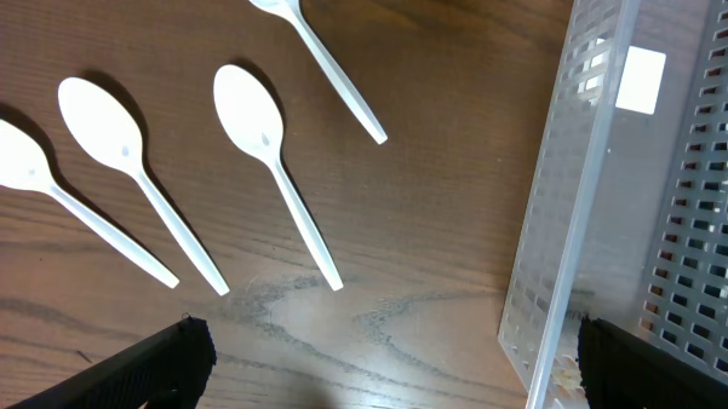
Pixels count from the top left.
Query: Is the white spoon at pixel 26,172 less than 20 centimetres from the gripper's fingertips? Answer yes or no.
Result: no
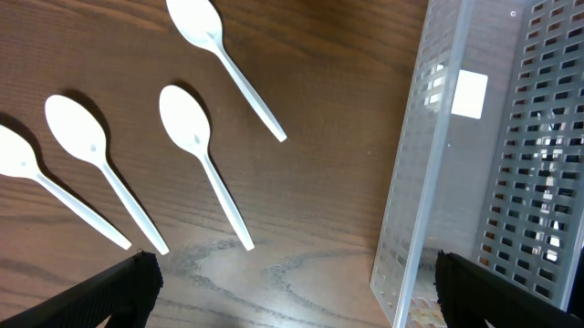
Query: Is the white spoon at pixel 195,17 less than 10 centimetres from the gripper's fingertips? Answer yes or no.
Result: no
